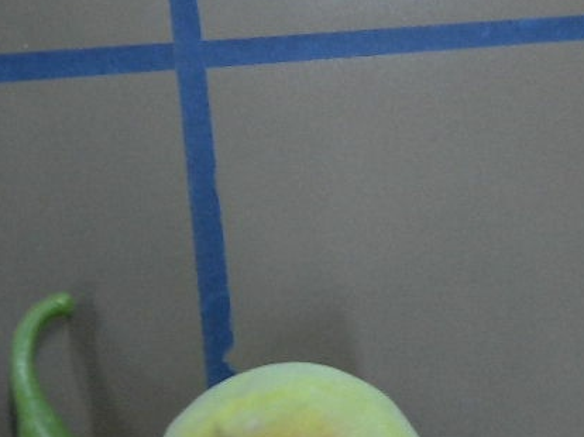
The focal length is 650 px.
Is the point at 10,58 more remote from the camera than the point at 405,432? Yes or no?
Answer:
Yes.
How much is the distance from the point at 52,340 to the point at 177,167? (Unit: centimeters) Tell me briefly.
Answer:
About 6.8 cm apart.
How far into the scene is the point at 52,340, counting from the camera? (Unit: centimeters) Tell me briefly.
Answer:
Depth: 20.9 cm.
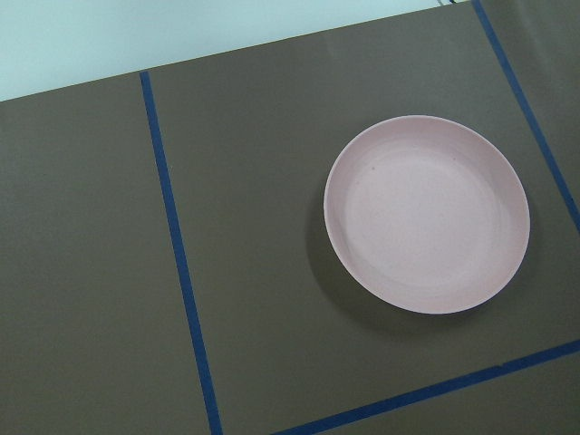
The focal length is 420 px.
Is the point at 283,333 more remote from the camera than the point at 189,59? Yes or no?
Answer:
No.
How much is the distance from the point at 103,408 to the point at 189,59? (Unit: centimeters) Tell me briefly.
Answer:
About 38.4 cm apart.
How far into the scene is the point at 103,408, counting from the camera? (Unit: centimeters) Tell me briefly.
Answer:
Depth: 37.9 cm.
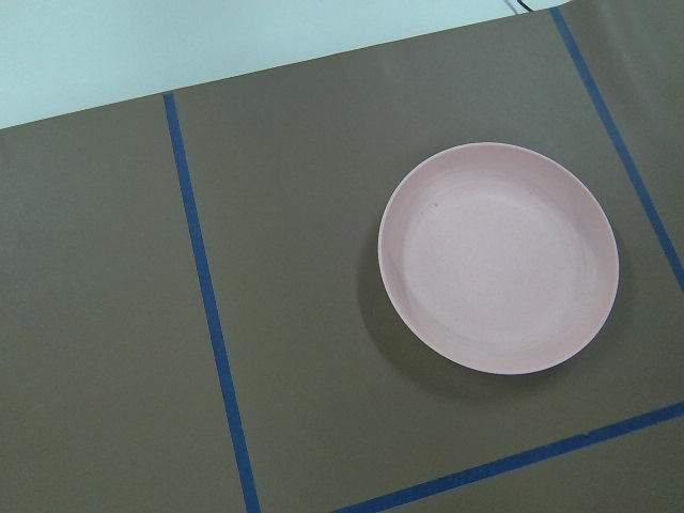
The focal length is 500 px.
Is the point at 126,393 more remote from the camera than the point at 363,150? Yes or no?
Answer:
No.
How much is the distance from the point at 299,130 to the point at 354,164? (Unit: centimeters) Tell me briefly.
Answer:
About 6.1 cm apart.
How far into the scene is the point at 248,169, counting from the camera? (Unit: centimeters) Tell me briefly.
Answer:
Depth: 45.6 cm.
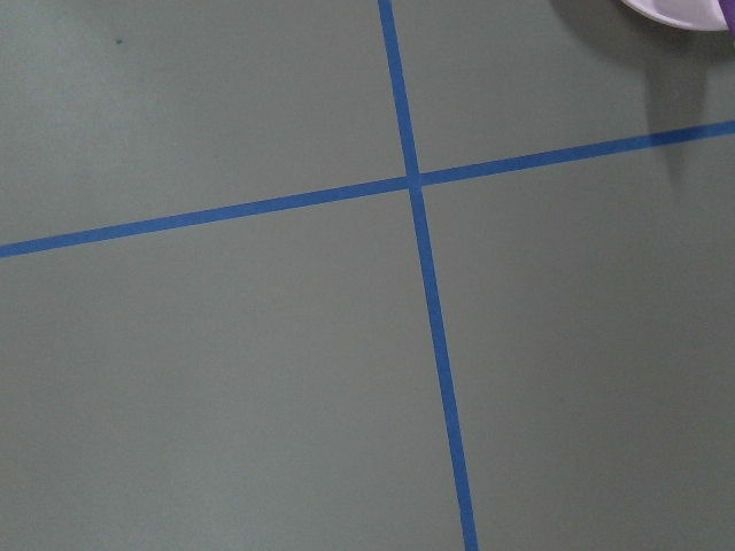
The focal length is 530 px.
How much is the distance from the point at 202,177 to the point at 389,150? (Unit: centimeters) Tell me briefly.
Answer:
About 15.1 cm apart.
How far into the scene is the point at 505,339, counting from the camera? (Unit: centimeters) Tell me briefly.
Answer:
Depth: 41.0 cm.
